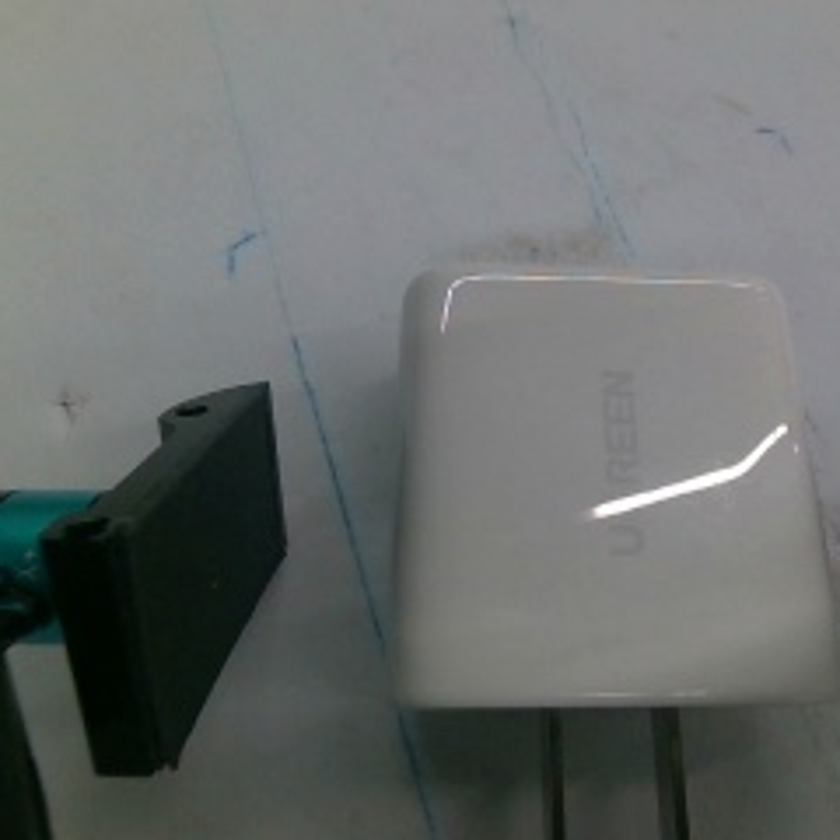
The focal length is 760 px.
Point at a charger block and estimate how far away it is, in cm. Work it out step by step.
Location: (610, 568)
Opposite edges: (616, 278), (616, 705)
Apparent size = 705 − 278 = 427 px
Actual size ≈ 4.6 cm
Depth = focal length × actual size / apparent size = 760 × 4.6 / 427 = 8.2 cm
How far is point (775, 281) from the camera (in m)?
0.124
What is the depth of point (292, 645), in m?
0.097
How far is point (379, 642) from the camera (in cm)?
9.8
